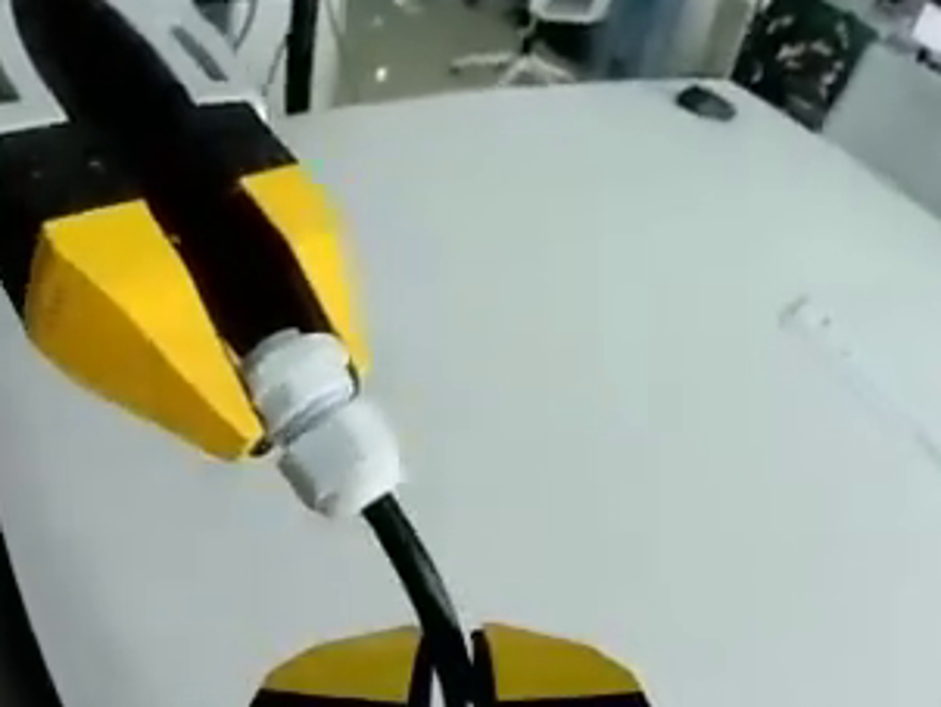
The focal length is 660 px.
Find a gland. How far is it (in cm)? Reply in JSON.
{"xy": [325, 428], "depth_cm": 10.3}
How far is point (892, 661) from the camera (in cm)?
27.0
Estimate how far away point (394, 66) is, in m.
2.805
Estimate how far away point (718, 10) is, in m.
3.273
